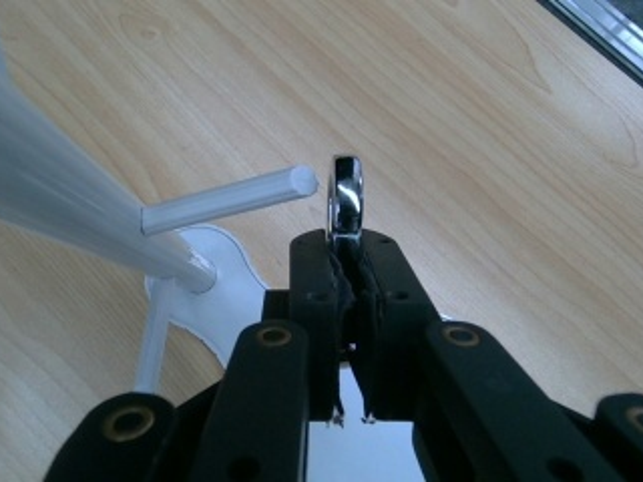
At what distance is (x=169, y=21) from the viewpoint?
281 mm

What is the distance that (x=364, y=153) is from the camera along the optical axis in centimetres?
27.2

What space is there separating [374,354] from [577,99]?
282 millimetres

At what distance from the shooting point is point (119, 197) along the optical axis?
0.102 metres

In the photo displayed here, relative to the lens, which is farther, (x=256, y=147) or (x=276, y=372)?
(x=256, y=147)

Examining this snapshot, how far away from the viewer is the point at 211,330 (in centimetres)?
23.6

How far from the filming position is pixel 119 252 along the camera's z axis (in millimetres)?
117

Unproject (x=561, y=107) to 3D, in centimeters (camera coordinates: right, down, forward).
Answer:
(15.3, -8.6, 28.5)

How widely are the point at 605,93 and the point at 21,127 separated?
330 millimetres

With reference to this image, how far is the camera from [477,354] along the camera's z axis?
0.223ft

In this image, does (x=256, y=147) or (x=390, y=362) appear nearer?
(x=390, y=362)

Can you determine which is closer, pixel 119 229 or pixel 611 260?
pixel 119 229

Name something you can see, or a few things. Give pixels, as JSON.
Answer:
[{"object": "glossy metal ring", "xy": [346, 193]}]

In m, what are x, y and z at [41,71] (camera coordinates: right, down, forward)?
(-0.179, -0.108, 0.269)

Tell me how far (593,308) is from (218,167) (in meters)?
0.238

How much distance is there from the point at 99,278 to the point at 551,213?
27.3 cm

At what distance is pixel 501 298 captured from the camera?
10.24 inches

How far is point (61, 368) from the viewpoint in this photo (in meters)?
0.237
